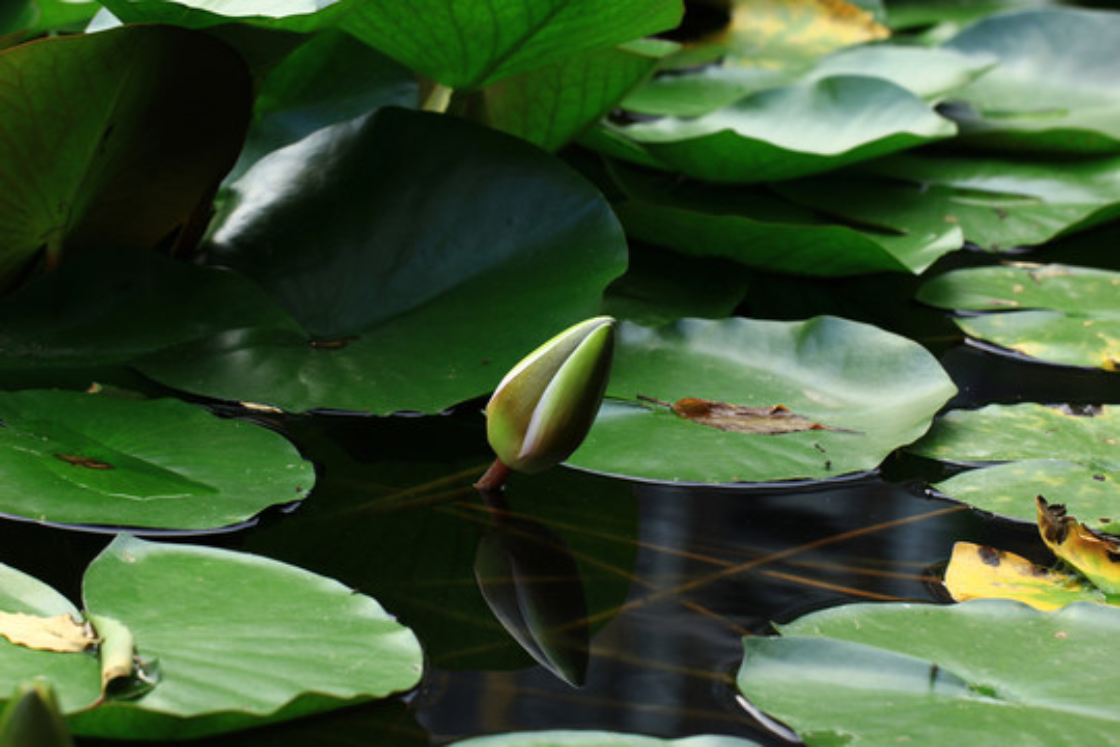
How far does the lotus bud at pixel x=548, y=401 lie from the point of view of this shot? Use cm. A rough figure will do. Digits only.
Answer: 63
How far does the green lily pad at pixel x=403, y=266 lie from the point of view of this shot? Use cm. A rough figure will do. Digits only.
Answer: 79
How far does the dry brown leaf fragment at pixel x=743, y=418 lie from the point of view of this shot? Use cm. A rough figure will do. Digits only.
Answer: 71
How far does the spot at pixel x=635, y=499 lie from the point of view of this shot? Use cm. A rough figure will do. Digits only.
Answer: 67
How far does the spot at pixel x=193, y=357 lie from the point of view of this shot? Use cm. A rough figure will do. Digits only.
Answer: 75
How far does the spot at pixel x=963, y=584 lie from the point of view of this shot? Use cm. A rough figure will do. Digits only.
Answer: 62
